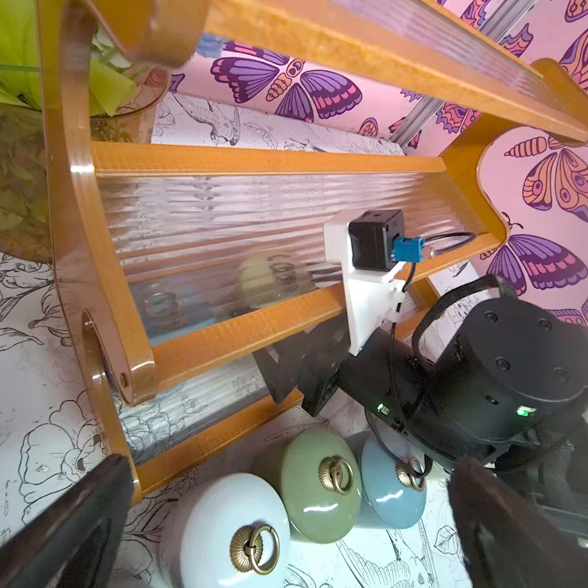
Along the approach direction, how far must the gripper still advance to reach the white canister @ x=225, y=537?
The white canister @ x=225, y=537: 0.05m.
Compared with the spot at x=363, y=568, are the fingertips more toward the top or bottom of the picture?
The fingertips are closer to the top edge than the spot at x=363, y=568.
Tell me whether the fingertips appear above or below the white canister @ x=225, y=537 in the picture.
In the picture, the fingertips are above the white canister @ x=225, y=537.
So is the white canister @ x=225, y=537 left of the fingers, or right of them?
I'm going with left.
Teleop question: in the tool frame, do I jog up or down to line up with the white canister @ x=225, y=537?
Move the gripper down.
